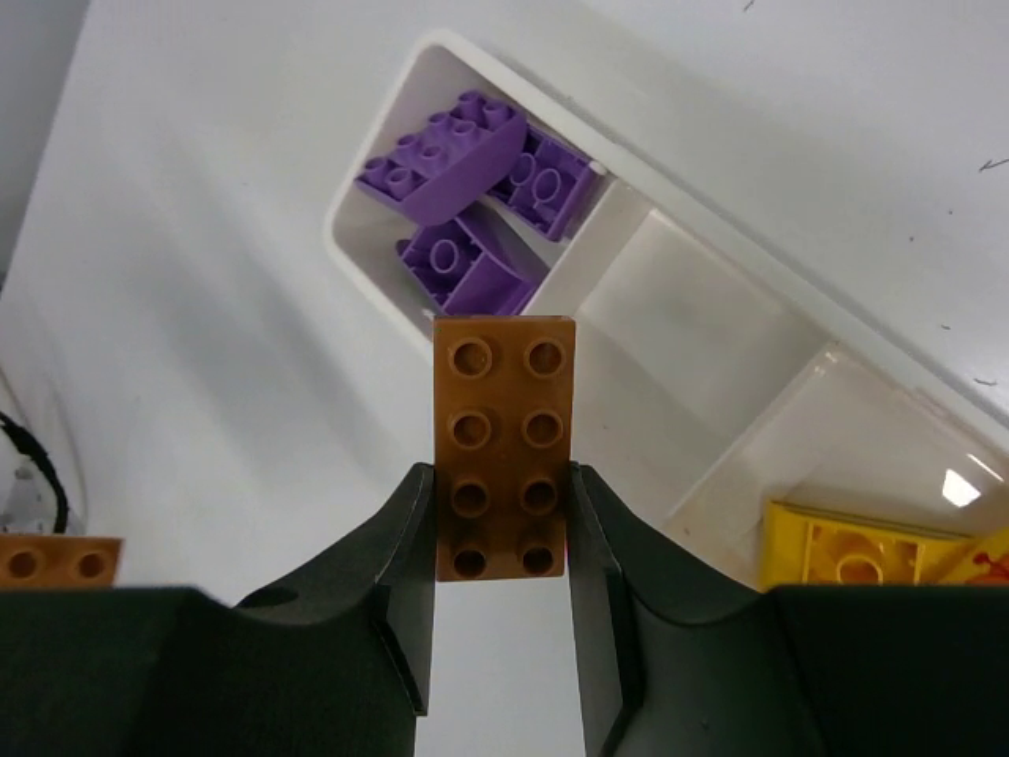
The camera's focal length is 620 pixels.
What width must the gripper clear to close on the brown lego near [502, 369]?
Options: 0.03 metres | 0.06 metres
0.03 metres
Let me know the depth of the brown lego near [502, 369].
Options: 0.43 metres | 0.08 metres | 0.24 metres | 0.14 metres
0.14 metres
